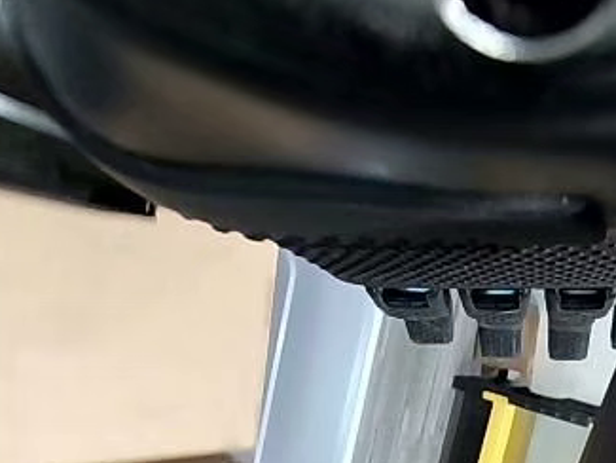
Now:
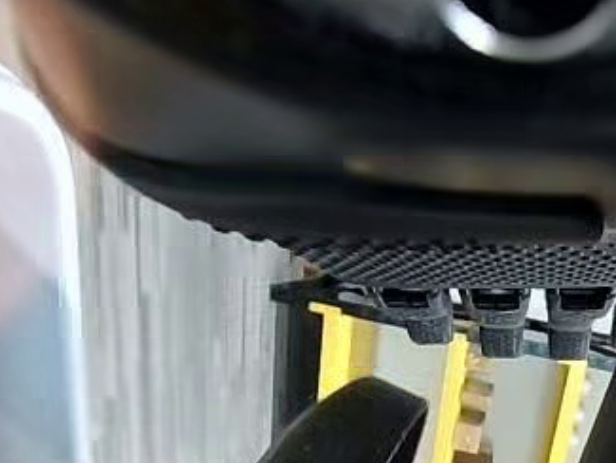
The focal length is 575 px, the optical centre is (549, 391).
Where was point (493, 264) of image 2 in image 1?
on the gripper
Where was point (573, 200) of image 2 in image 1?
on the gripper
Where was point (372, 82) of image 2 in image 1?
on the gripper
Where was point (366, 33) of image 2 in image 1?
on the gripper
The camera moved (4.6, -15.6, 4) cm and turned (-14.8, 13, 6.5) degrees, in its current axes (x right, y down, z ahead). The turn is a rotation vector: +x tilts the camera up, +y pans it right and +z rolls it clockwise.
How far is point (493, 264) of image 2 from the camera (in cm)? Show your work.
In image 1: it moves with the camera, so can't triangulate
Depth ≈ 9.0 cm
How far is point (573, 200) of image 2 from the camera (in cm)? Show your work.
In image 1: it moves with the camera, so can't triangulate
Depth ≈ 5.5 cm
